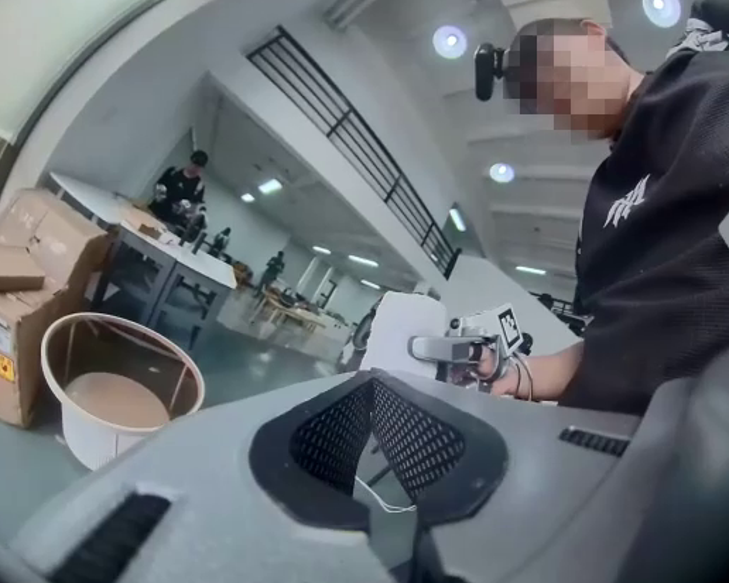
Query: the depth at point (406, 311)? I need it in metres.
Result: Looking through the camera, point (406, 311) is about 0.27 metres away.
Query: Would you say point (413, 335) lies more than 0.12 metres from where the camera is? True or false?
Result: true
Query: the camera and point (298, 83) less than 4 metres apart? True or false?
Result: true
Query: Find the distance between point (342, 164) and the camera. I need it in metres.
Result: From where the picture was taken, point (342, 164) is about 2.77 metres away.
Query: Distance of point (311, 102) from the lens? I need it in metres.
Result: From the lens, point (311, 102) is about 2.33 metres away.
